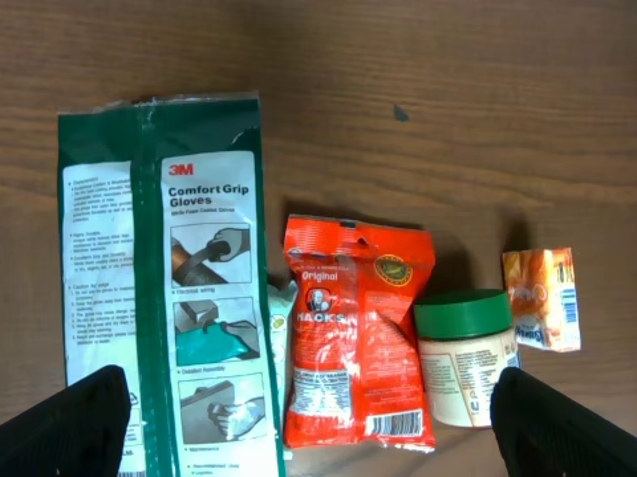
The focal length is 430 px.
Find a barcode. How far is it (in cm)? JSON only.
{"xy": [402, 423], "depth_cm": 29.8}
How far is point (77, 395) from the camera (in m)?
0.081
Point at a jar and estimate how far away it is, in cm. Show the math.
Pixel: (465, 322)
Edge pixels: (423, 366), (516, 353)
Span in the image = √((516 - 423)² + (366 - 353)²) = 94 px
Physical span ≈ 6.1 cm
Depth = focal length · physical span / span in the image = 430 · 6.1 / 94 = 27.9 cm
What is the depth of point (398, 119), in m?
0.351
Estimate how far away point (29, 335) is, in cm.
28.0
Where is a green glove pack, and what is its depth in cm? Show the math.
Pixel: (161, 157)
Edge pixels: (64, 299), (265, 283)
Span in the image = √((265 - 64)² + (299 - 283)²) = 202 px
Physical span ≈ 13.0 cm
Depth = focal length · physical span / span in the image = 430 · 13.0 / 202 = 27.7 cm
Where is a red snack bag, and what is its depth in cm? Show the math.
Pixel: (361, 264)
Edge pixels: (359, 223), (359, 441)
Span in the image = 441 - 223 = 218 px
Physical span ≈ 15.2 cm
Depth = focal length · physical span / span in the image = 430 · 15.2 / 218 = 30.0 cm
